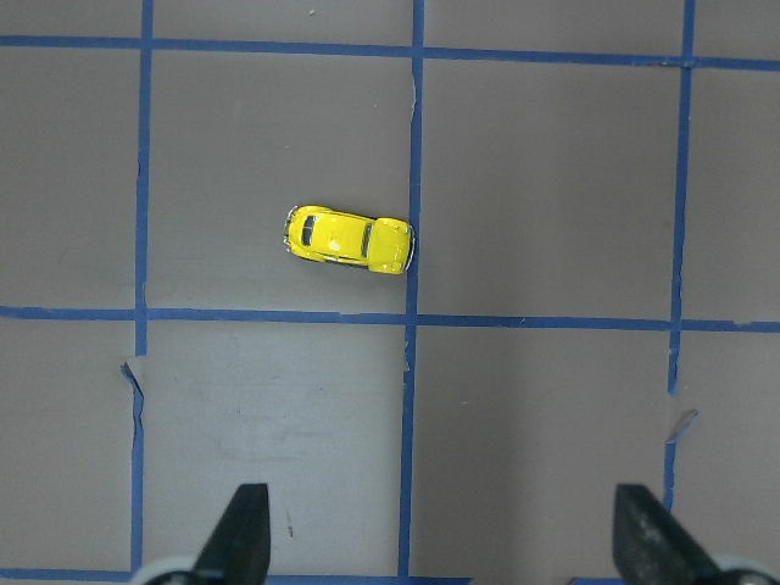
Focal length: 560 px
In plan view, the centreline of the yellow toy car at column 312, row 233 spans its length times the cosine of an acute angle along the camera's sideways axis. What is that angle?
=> 10°
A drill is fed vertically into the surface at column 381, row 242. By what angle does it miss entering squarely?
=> 7°
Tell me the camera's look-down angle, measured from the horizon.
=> 88°
